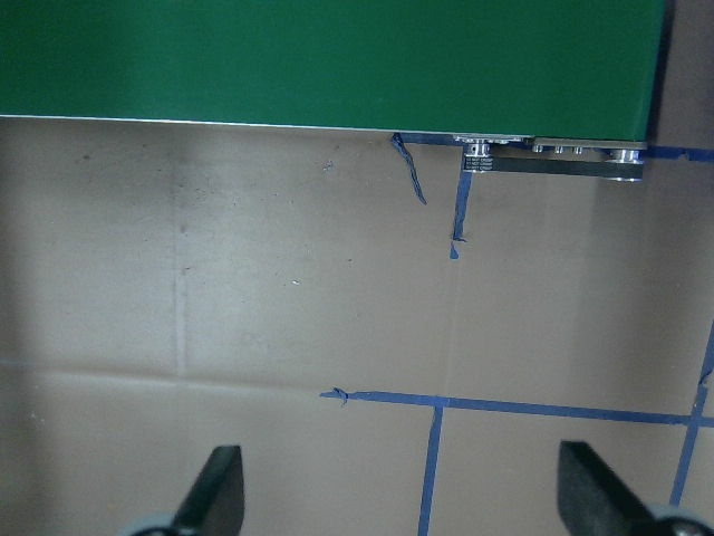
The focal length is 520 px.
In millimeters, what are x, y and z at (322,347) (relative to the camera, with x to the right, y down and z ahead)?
(-34, 74, 482)

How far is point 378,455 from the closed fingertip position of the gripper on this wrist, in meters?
0.365

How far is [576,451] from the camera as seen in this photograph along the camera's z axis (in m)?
0.135

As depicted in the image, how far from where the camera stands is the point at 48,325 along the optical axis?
19.31 inches

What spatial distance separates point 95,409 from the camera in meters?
0.508

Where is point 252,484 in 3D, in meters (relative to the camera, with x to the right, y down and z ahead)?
(-0.106, 0.215, 0.517)

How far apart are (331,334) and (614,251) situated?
25.9cm

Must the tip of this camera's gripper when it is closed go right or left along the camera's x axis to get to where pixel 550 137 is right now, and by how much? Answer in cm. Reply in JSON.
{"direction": "right", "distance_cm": 12.1}

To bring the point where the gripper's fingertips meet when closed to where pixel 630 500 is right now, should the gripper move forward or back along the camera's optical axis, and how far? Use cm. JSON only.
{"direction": "back", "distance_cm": 4.8}

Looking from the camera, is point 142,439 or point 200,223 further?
point 142,439

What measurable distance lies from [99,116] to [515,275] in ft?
1.166

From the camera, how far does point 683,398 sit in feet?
1.557

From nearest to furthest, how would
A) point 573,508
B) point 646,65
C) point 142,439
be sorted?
point 573,508 < point 646,65 < point 142,439

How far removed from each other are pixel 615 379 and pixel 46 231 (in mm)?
535

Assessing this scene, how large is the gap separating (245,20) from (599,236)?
33.1cm

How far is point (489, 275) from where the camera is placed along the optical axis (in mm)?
459

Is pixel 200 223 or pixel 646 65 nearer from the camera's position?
pixel 646 65

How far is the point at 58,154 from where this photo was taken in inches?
17.86

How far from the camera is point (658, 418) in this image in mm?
480

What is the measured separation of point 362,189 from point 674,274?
11.08 inches

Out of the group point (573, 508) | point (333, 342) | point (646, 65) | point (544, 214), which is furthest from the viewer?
point (333, 342)

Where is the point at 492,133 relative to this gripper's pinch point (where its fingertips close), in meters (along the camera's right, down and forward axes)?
(0.081, -0.152, 0.202)

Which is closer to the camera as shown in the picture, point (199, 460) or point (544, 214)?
point (544, 214)

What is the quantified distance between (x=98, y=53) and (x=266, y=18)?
123 millimetres

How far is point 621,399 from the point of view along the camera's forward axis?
1.568 ft

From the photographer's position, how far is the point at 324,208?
453 millimetres

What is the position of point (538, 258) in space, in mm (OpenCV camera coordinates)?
(156, -8, 454)
